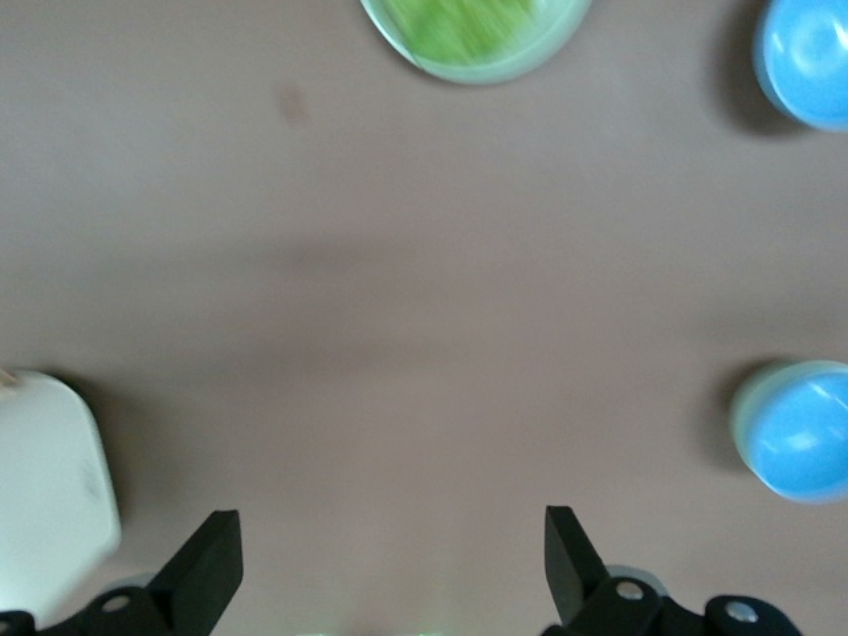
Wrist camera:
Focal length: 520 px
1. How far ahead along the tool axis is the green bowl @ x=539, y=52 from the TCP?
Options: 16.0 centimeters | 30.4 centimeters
30.4 centimeters
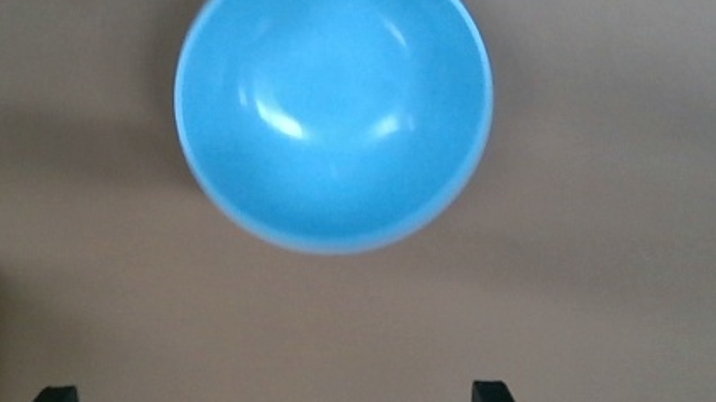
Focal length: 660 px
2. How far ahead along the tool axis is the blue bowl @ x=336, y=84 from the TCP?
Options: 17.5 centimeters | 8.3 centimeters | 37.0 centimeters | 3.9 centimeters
17.5 centimeters
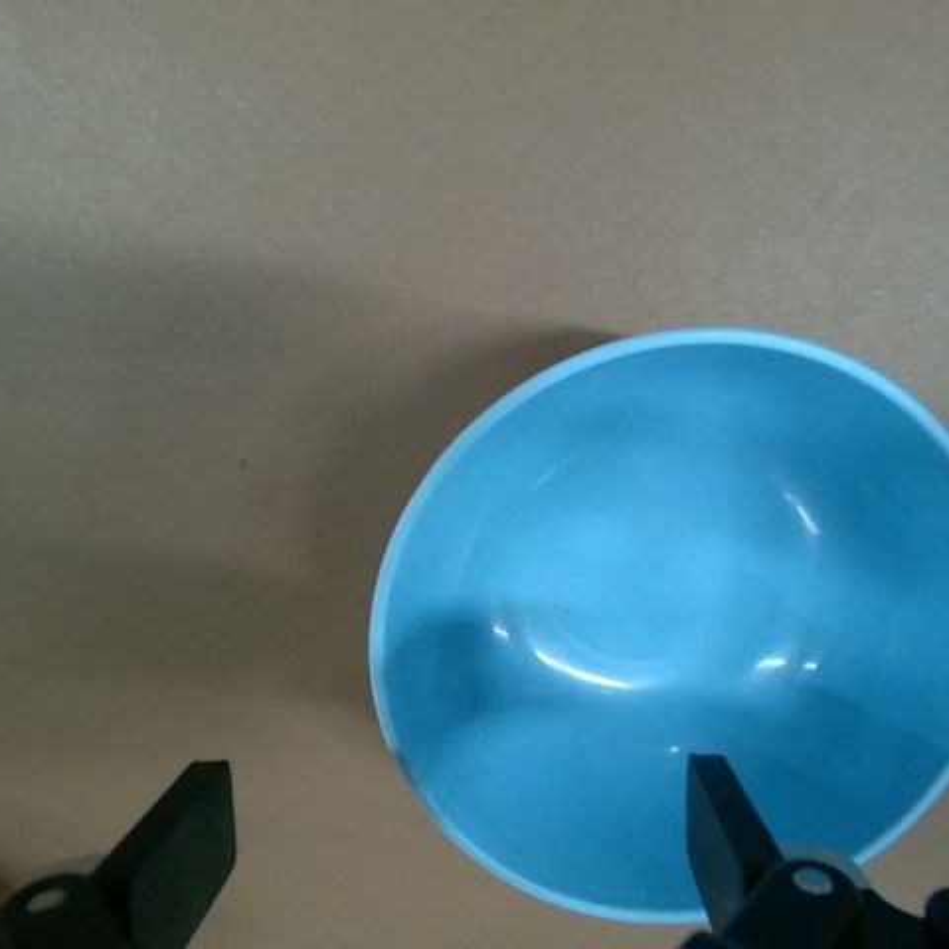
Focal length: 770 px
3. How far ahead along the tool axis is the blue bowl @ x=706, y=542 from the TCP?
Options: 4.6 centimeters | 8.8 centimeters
4.6 centimeters
